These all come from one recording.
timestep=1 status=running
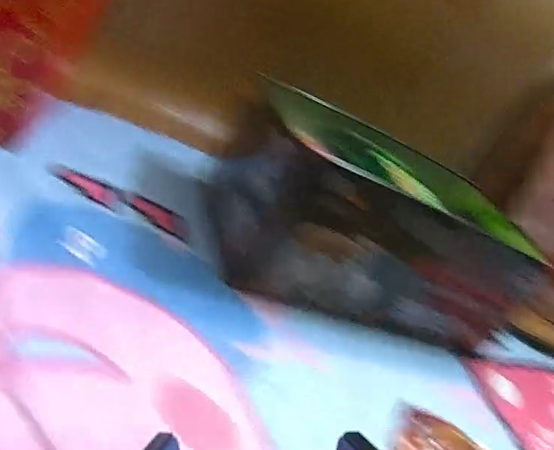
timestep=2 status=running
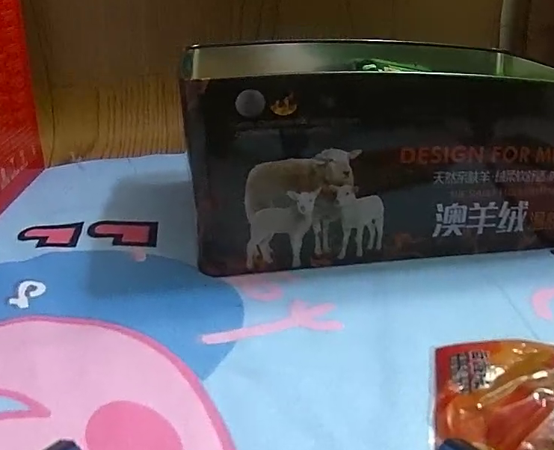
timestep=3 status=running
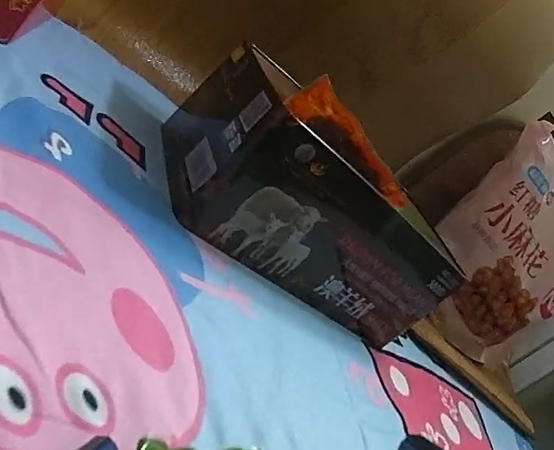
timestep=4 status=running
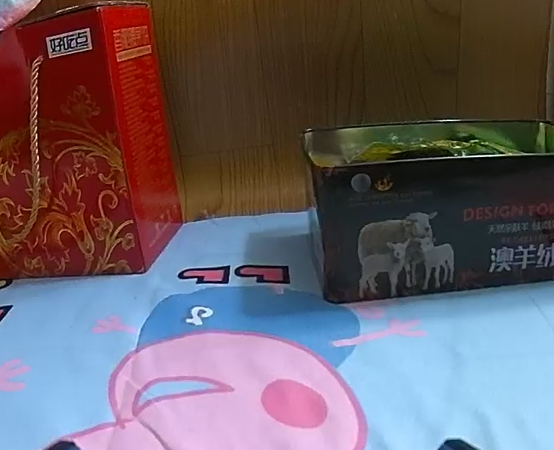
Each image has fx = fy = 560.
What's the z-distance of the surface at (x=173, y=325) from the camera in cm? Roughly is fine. 33cm
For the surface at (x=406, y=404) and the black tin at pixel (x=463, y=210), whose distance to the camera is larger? the black tin at pixel (x=463, y=210)
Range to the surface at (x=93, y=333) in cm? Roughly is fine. 33cm
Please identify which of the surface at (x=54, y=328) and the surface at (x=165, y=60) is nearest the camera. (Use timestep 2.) the surface at (x=54, y=328)
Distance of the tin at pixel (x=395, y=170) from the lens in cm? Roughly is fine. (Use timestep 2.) 23cm
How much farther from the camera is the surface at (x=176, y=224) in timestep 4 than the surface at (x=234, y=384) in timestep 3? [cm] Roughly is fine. 24cm
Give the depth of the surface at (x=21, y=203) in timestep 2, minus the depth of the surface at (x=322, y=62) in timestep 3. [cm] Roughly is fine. -16cm
